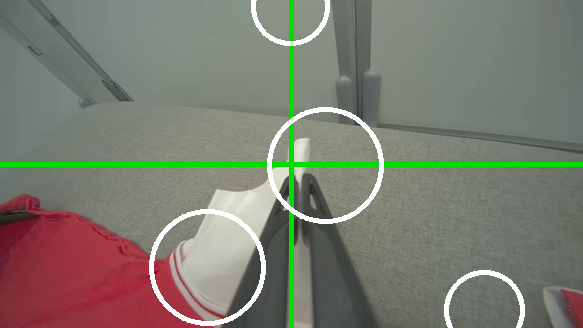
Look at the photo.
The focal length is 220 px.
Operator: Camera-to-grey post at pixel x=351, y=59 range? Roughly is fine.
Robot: Estimated at 19 inches.
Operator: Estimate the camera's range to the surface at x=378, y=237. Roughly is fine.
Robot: I'd estimate 7 inches.
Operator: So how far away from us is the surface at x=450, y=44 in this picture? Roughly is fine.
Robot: Maybe 15 inches.
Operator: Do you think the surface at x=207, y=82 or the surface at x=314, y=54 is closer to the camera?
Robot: That's the surface at x=314, y=54.
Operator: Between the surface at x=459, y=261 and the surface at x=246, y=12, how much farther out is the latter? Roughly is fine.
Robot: Close to 13 inches.
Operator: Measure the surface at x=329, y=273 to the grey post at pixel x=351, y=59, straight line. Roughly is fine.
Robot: Roughly 19 inches.
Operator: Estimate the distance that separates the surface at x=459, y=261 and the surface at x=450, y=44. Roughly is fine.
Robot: That's roughly 16 inches.
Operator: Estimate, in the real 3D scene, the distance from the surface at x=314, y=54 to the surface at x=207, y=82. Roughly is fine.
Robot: Looks like 15 inches.
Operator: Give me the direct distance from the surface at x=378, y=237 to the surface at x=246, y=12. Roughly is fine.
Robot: Close to 20 inches.
